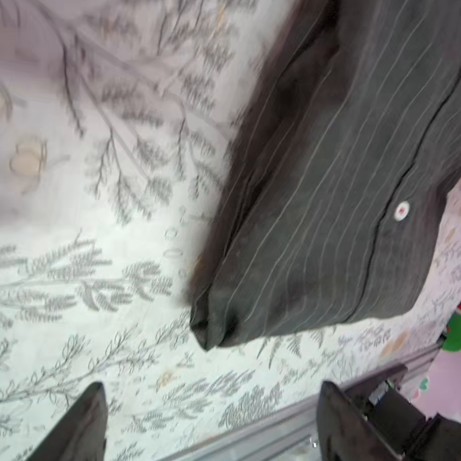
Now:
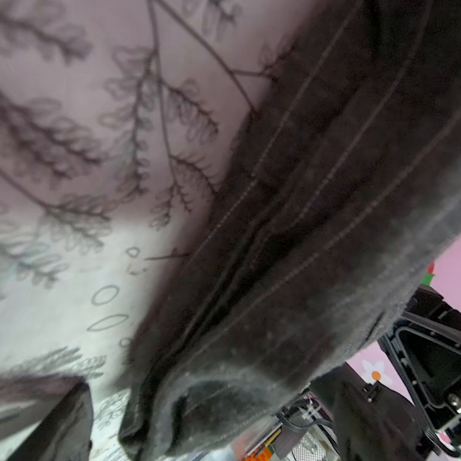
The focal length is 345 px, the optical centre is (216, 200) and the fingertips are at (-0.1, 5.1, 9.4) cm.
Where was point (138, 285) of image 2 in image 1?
[186, 233]
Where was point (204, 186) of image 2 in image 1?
[213, 179]
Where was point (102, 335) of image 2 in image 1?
[171, 262]
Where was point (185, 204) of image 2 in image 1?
[204, 187]
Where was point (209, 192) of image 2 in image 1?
[216, 184]
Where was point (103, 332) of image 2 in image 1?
[171, 259]
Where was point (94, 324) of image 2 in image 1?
[166, 251]
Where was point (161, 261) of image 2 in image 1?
[197, 221]
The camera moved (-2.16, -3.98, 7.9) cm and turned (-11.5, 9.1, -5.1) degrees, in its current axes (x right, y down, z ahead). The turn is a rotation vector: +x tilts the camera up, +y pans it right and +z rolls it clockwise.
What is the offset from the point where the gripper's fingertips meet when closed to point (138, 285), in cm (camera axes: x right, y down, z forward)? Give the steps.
In image 1: (186, 233)
Lens distortion: small
Without the rotation = (186, 233) rotated by (11.5, -9.1, 5.1) degrees = (130, 158)
Parallax in y = 158 − 285 = -127 px
Pixels from centre = 158 − 200 = -42 px
Depth = (focal length × move down − pixels from centre × move ahead) ÷ parallax = (345 × (-3.98) − (-42) × 7.9) ÷ (-127) = (-1373.1 − (-331.8)) ÷ (-127) = -1041.3 ÷ (-127) = 8.2 cm
Right of the camera = (x − centre x) × depth ÷ focal length = (138 − 216) × 8.2 ÷ 345 = -1.9 cm
Down from the camera = (y − centre y) × depth ÷ focal length = (285 − 200) × 8.2 ÷ 345 = 2.0 cm
Offset = (right, down, depth) − fingertips = (-1.9, 2.0, 8.2) − (-0.1, 5.1, 9.4) = (-1.8, -3.1, -1.2) cm
Would the fingertips close on that exact spot? no
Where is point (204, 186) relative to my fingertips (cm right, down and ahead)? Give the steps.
In image 1: (213, 179)
Lens distortion: small
Without the rotation = (213, 179) rotated by (11.5, -9.1, 5.1) degrees = (162, 104)
Parallax in y = 104 − 186 = -82 px
Pixels from centre = 104 − 200 = -96 px
Depth = (focal length × move down − pixels from centre × move ahead) ÷ parallax = (345 × (-3.98) − (-96) × 7.9) ÷ (-82) = (-1373.1 − (-758.4)) ÷ (-82) = -614.7 ÷ (-82) = 7.5 cm
Right of the camera = (x − centre x) × depth ÷ focal length = (204 − 216) × 7.5 ÷ 345 = -0.3 cm
Down from the camera = (y − centre y) × depth ÷ focal length = (186 − 200) × 7.5 ÷ 345 = -0.3 cm
Offset = (right, down, depth) − fingertips = (-0.3, -0.3, 7.5) − (-0.1, 5.1, 9.4) = (-0.2, -5.4, -1.9) cm
Would the fingertips close on that exact spot? no
